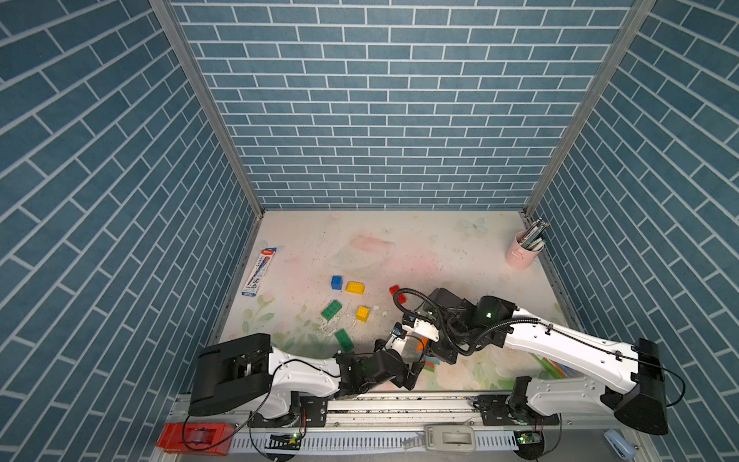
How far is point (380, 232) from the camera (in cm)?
115.4
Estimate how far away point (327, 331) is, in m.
0.897
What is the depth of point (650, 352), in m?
0.427
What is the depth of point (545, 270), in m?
1.069
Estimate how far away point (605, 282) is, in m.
0.847
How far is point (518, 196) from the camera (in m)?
1.228
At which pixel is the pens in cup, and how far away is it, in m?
(532, 239), 0.987 m
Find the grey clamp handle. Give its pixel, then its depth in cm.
(435, 438), 69.6 cm
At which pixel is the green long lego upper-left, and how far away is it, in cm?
(331, 310), 92.8 cm
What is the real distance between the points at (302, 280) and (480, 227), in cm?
74.5
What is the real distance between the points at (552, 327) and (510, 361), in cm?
44.7
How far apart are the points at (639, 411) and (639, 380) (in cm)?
5.7
